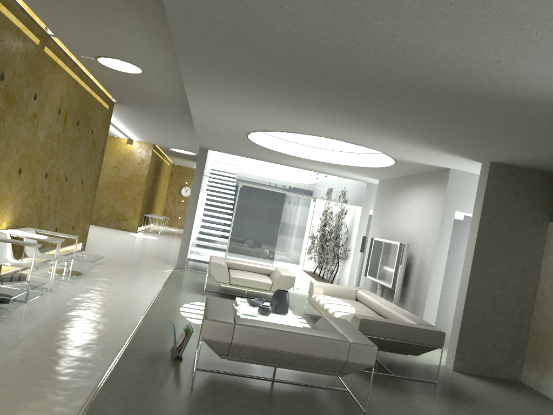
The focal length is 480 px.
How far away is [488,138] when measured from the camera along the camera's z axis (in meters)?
4.98

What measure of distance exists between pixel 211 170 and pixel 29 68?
500 cm

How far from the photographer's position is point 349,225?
11.8 m

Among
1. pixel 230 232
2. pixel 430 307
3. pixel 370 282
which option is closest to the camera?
pixel 430 307

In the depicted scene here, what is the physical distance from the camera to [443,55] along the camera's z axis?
3.09 metres

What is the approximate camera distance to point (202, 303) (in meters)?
7.21

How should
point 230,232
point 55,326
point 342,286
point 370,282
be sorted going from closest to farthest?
point 55,326 < point 342,286 < point 370,282 < point 230,232

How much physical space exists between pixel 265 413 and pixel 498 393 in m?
3.20

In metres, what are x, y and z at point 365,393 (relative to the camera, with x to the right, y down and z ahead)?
(0.84, 1.76, 4.55)

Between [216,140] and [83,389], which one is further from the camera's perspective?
[216,140]

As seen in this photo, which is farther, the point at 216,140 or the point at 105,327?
the point at 216,140

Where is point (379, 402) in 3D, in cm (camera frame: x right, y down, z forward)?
(94, 178, 437)

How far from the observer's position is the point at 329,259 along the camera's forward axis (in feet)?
39.1

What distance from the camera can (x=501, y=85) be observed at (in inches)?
134

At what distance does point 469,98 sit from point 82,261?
253 inches

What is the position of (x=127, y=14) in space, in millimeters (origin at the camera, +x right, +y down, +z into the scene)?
(-1586, -2053, 5106)

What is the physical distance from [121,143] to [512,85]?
51.8ft

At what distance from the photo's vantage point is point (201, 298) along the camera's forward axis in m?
7.60

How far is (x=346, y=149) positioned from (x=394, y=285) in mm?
2638

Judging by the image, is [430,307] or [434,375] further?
[430,307]

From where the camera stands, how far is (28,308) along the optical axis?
5.20 m

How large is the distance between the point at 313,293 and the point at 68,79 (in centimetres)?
511

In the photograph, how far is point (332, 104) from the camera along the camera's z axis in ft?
15.8
